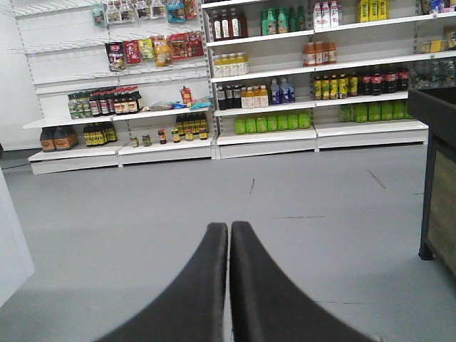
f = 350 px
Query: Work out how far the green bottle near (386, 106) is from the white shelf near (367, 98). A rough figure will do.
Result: 27 centimeters
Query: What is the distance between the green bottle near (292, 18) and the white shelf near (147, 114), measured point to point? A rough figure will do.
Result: 150 centimeters
